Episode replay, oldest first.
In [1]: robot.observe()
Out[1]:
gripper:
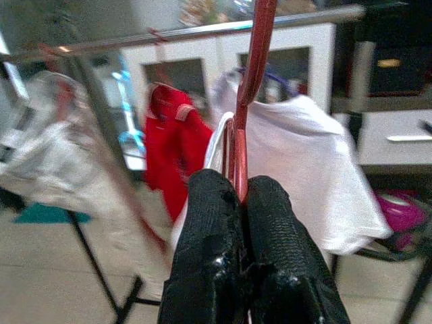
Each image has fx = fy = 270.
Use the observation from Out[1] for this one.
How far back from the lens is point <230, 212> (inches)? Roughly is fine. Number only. 3
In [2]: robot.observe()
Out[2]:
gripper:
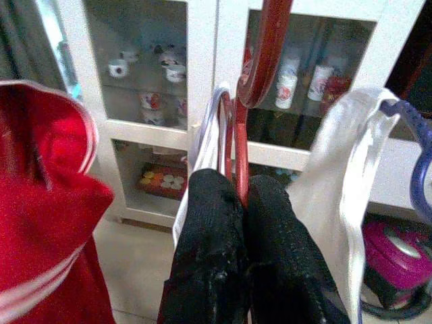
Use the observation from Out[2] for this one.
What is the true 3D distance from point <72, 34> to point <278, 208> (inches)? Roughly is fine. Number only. 28
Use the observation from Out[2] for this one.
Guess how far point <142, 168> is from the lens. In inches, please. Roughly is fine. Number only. 41
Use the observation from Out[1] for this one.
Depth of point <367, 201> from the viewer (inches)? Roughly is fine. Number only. 14
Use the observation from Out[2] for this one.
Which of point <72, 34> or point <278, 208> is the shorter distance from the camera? point <278, 208>
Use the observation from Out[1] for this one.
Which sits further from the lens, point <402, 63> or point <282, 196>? point <402, 63>
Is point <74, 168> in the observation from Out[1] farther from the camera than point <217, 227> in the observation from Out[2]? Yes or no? Yes.
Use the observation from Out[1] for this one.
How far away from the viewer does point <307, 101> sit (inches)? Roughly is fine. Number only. 15
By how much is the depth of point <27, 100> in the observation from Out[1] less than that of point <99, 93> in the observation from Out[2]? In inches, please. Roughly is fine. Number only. 7
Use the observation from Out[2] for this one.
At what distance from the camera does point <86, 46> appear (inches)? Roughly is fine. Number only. 25
